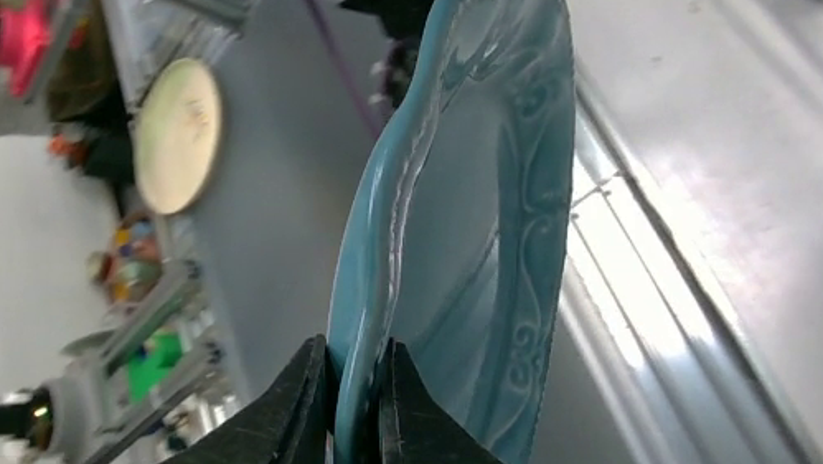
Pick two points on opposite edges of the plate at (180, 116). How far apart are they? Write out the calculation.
Physical size ≈ 21.3 cm
Opposite edges: (178, 60), (178, 210)
Apparent size = 210 − 60 = 150 px
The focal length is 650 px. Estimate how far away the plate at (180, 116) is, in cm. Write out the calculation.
Distance = focal length × physical size / apparent size = 650 × 21.3 / 150 = 92.3 cm
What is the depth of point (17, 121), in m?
1.483
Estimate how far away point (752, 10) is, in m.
0.416
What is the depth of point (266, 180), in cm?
76.0
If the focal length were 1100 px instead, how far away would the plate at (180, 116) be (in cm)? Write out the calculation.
Distance = focal length × physical size / apparent size = 1100 × 21.3 / 150 = 156.2 cm
